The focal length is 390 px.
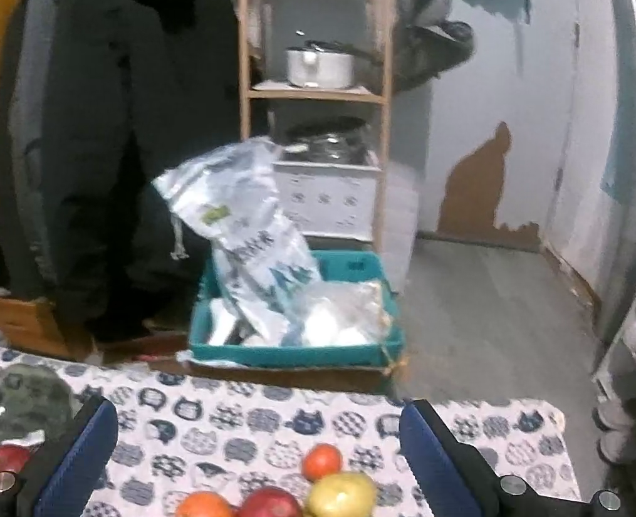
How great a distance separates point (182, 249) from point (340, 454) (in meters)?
0.41

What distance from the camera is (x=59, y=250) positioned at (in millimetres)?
586

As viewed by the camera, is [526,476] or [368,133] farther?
[368,133]

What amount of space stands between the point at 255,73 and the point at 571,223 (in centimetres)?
150.6

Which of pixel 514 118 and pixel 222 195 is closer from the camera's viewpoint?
pixel 222 195

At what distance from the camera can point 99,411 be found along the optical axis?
0.09 metres

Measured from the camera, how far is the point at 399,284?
1.33 meters

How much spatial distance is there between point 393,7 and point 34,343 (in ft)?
4.17

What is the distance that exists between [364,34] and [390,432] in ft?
3.12

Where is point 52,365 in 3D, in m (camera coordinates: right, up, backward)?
(-0.400, -0.156, -0.471)

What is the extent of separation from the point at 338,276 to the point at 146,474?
1.846 feet

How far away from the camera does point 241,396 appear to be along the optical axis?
463mm

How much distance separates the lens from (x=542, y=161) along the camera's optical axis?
1530 mm

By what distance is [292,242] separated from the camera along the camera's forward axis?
746 mm

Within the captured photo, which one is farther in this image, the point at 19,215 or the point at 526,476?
the point at 19,215

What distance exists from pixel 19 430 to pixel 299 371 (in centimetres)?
45.0

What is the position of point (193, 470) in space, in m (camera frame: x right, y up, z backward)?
(-0.137, -0.241, -0.376)

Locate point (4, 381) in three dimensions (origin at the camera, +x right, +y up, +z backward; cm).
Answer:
(-48.1, -18.2, -43.1)

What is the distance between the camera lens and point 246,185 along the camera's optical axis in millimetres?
671

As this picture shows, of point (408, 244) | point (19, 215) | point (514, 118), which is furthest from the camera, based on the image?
point (514, 118)

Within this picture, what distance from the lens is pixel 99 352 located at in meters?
0.97

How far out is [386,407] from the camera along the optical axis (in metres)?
0.46

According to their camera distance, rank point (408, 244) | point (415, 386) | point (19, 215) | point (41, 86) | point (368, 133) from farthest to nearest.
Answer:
point (408, 244) > point (415, 386) > point (368, 133) > point (19, 215) > point (41, 86)
